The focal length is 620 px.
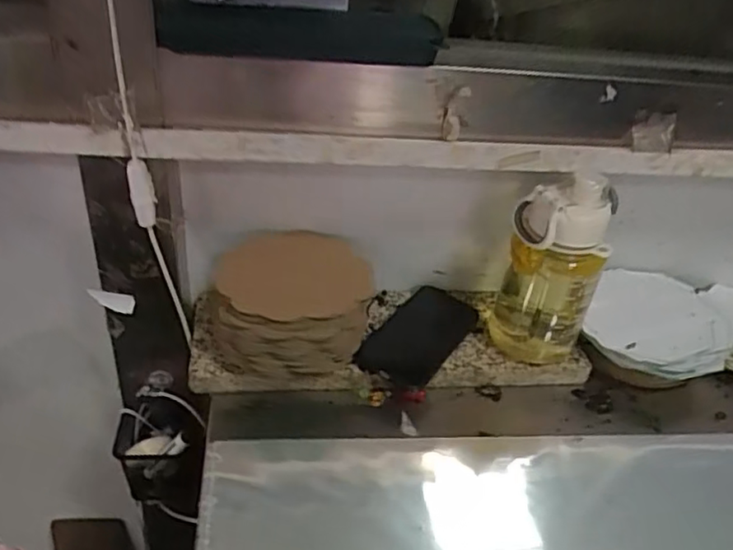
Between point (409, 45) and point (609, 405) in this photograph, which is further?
point (609, 405)

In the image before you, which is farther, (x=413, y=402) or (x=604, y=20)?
(x=604, y=20)

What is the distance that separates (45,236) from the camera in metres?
0.61

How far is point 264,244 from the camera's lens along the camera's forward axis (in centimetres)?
63.2

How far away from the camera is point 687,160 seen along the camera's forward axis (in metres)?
0.60

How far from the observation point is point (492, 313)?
0.70m

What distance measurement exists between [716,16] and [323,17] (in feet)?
1.80

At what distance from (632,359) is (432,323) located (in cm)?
23.1

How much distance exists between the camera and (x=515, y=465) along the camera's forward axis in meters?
0.58

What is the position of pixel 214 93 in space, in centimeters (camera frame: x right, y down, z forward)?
(-12.0, -14.4, 49.4)

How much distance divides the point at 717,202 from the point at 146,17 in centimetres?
62.4

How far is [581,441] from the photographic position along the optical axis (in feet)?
1.96

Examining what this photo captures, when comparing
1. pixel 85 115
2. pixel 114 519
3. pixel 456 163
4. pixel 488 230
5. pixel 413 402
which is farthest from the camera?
pixel 114 519

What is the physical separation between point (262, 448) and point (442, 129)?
0.33 meters

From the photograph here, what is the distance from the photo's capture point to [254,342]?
54.0 cm

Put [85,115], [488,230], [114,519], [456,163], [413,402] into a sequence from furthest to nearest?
[114,519] → [488,230] → [413,402] → [456,163] → [85,115]

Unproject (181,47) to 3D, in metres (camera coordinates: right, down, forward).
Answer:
(-0.141, -0.174, 0.477)

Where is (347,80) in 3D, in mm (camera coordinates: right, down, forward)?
(-15, -162, 518)

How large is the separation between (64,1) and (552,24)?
52.2 cm

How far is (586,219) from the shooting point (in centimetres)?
57.1

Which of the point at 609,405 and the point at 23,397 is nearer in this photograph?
the point at 609,405

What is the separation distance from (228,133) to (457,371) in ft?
1.05

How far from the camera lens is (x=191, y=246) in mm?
638
